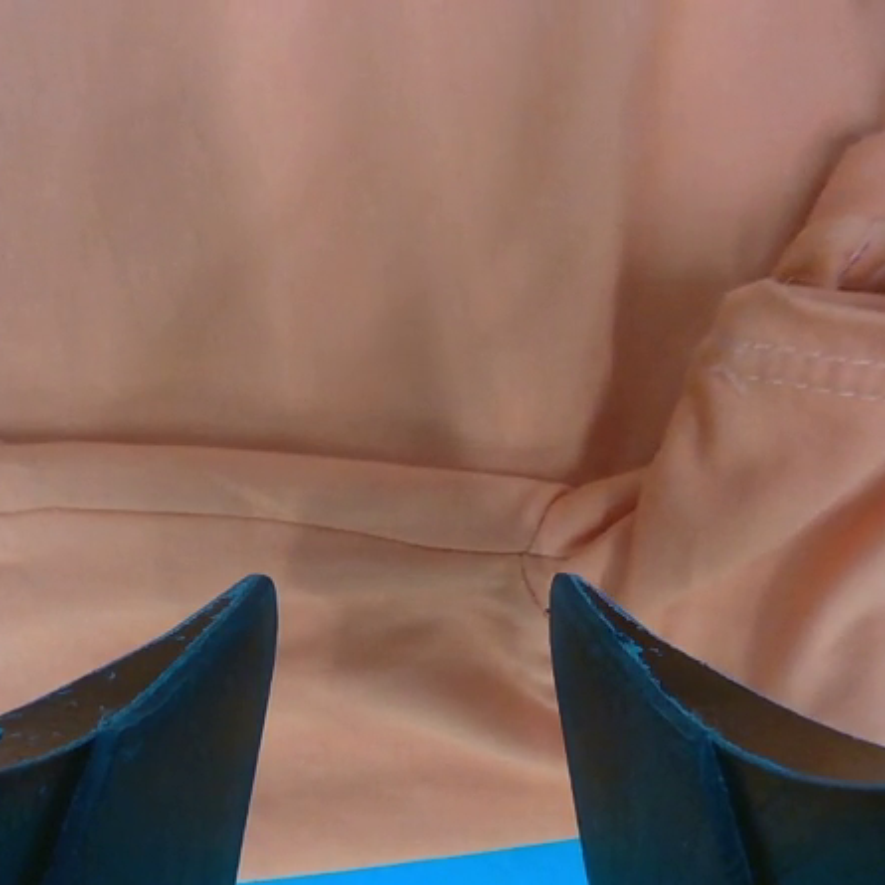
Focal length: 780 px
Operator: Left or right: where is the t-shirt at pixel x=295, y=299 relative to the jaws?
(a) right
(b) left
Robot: b
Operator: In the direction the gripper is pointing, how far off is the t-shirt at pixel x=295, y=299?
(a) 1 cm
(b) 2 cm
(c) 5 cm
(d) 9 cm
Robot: c
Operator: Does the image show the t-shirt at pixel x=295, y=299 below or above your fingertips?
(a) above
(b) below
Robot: a
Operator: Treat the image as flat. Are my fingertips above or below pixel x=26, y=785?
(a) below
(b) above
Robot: b
